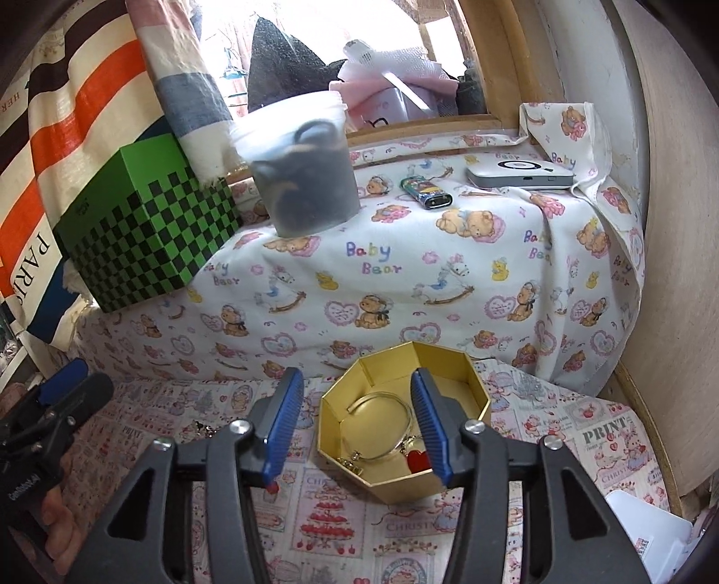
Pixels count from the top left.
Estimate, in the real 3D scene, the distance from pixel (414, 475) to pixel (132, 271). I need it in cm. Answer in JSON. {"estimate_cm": 27.4}
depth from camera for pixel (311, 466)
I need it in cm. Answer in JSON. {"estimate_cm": 19.2}
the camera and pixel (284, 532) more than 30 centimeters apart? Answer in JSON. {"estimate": false}
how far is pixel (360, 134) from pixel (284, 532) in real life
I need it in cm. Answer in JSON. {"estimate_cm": 39.5}
